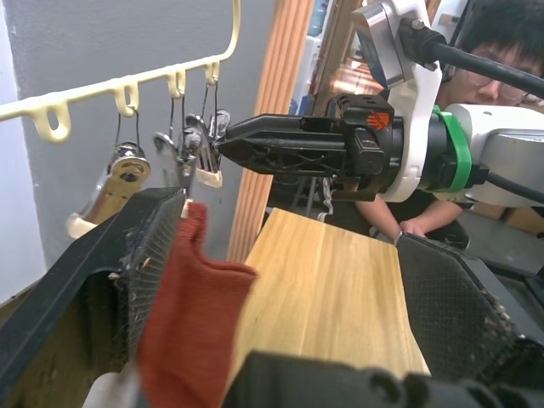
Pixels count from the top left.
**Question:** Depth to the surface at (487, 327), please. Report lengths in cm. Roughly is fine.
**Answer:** Depth: 6 centimetres.

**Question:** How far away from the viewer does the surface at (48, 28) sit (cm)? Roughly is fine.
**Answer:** That's 61 centimetres.

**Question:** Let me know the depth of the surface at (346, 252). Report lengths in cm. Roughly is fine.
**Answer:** Around 54 centimetres.

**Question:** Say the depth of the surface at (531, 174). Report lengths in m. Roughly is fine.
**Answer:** About 0.18 metres.

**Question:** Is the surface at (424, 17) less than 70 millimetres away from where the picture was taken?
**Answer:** no

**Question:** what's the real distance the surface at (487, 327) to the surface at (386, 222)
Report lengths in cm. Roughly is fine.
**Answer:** Close to 90 centimetres.

